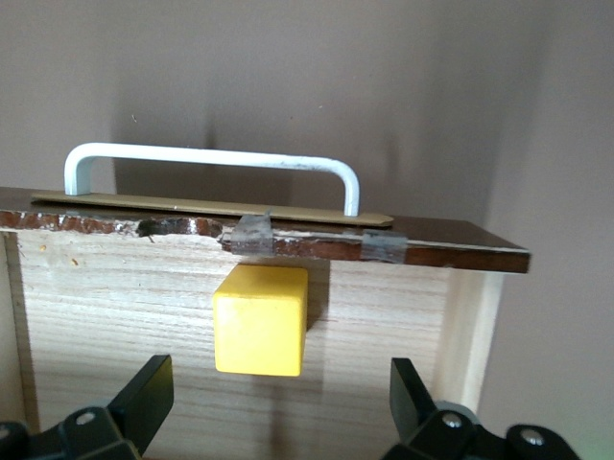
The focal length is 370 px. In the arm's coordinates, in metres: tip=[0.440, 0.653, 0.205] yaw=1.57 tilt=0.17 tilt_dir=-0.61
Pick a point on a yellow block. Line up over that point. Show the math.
Yellow block: at (259, 301)
Spot straight below the gripper: (296, 322)
Error right in the picture ≈ -0.020 m
Error up in the picture ≈ 0.012 m
Picture right, in the arm's axes = (cos(yaw), sin(yaw)) = (cos(1.57), sin(1.57)) = (0.001, 1.000)
Picture up, in the arm's axes = (-sin(yaw), cos(yaw)) = (-1.000, 0.001)
Move = error right × picture right + error up × picture up = -0.020 × (0.001, 1.000) + 0.012 × (-1.000, 0.001) = (-0.012, -0.020) m
New position = tip + move = (0.440, 0.653) + (-0.012, -0.020) = (0.428, 0.633) m
Length of the move = √((-0.012)² + (-0.020)²) = 0.023 m
Already lined up (within 0.02 m)? 0.023 ≥ 0.02, so no
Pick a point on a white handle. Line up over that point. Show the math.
White handle: at (78, 168)
Spot straight below the gripper: (296, 322)
Error right in the picture ≈ -0.124 m
Error up in the picture ≈ 0.082 m
Picture right, in the arm's axes = (cos(yaw), sin(yaw)) = (cos(1.57), sin(1.57)) = (0.001, 1.000)
Picture up, in the arm's axes = (-sin(yaw), cos(yaw)) = (-1.000, 0.001)
Move = error right × picture right + error up × picture up = -0.124 × (0.001, 1.000) + 0.082 × (-1.000, 0.001) = (-0.082, -0.124) m
New position = tip + move = (0.440, 0.653) + (-0.082, -0.124) = (0.358, 0.529) m
Length of the move = √((-0.082)² + (-0.124)²) = 0.149 m
Already lined up (within 0.02 m)? 0.149 ≥ 0.02, so no
